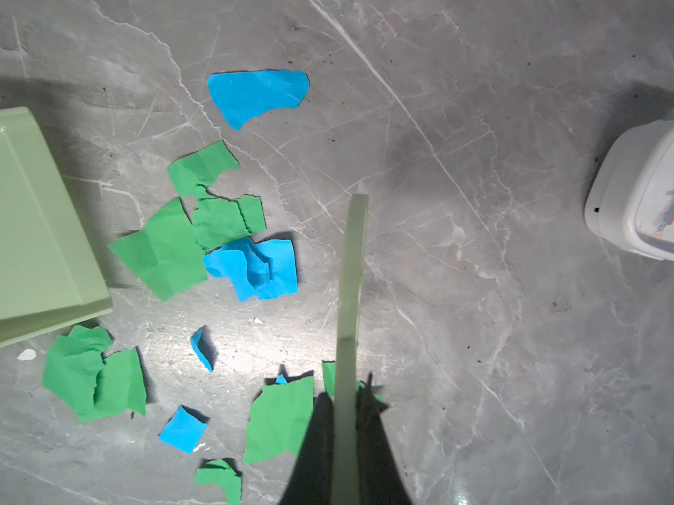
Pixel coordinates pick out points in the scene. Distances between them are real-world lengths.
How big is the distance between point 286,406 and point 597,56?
364 millimetres

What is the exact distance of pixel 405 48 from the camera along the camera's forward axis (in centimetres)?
21.1

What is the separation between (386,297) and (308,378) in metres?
0.090

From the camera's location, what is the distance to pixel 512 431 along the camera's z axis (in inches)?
10.35

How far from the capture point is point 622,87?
8.94 inches

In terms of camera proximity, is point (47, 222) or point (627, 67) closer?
point (47, 222)

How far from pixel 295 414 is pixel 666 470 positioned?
36.4 centimetres

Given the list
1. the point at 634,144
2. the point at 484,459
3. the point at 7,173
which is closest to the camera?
the point at 7,173

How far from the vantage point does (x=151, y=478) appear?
0.800 feet

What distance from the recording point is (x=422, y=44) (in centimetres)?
21.2

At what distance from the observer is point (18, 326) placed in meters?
0.196

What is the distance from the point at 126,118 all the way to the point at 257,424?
0.796 ft

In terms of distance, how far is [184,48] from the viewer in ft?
0.657

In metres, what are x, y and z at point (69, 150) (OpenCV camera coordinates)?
(-0.193, -0.070, 0.204)

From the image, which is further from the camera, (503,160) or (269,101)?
(503,160)

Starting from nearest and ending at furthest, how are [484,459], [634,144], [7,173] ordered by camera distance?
1. [7,173]
2. [634,144]
3. [484,459]

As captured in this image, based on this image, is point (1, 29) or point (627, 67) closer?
point (1, 29)

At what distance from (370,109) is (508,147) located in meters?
0.115

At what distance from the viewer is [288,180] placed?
21.8 centimetres

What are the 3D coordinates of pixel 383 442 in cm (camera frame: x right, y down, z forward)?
(1.1, 4.3, 7.1)

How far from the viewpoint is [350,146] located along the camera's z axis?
0.716ft

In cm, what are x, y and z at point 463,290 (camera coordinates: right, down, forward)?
(10.7, 2.9, 24.1)

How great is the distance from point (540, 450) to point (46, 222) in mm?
434
